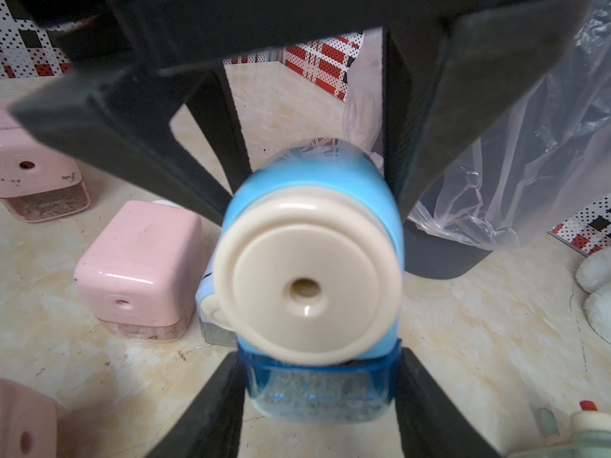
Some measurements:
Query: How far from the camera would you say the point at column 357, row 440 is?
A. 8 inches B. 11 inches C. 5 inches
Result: A.
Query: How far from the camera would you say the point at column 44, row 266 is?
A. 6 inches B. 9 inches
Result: B.
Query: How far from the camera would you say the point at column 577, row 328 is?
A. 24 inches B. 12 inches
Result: B.
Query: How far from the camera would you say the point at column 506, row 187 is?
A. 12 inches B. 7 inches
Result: B.
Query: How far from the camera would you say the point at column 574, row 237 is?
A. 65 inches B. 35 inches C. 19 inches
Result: C.
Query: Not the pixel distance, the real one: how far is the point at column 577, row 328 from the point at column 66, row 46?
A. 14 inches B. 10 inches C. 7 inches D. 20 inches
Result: D.
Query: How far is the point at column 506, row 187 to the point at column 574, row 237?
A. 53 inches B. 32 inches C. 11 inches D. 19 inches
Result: D.
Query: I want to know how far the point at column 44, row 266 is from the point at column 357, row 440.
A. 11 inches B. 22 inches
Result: A.
